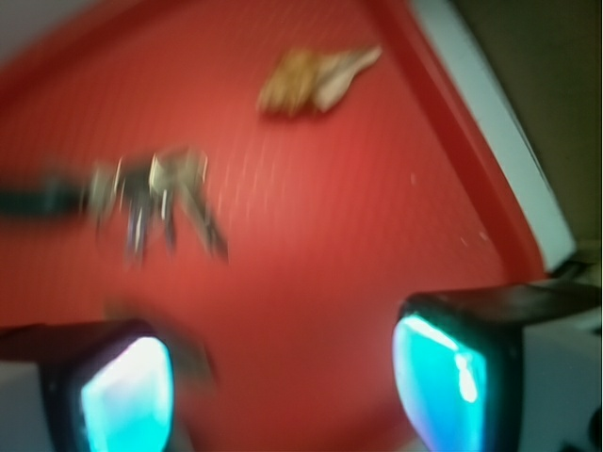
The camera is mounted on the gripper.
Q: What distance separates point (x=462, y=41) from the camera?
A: 7.7 inches
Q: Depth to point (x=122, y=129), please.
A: 6.8 inches
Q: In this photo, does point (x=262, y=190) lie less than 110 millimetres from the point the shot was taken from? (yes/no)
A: no
